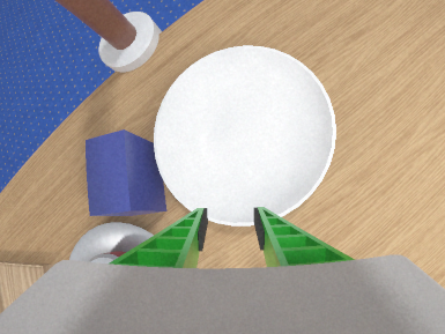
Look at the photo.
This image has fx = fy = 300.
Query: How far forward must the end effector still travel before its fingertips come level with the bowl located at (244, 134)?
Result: I'd say 17.1 centimetres.
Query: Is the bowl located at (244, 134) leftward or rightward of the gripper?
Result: My answer: right.
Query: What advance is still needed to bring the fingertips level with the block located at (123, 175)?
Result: 10.8 centimetres from the fingertips.
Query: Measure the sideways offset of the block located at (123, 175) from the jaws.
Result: Should be 10.0 centimetres to the left.
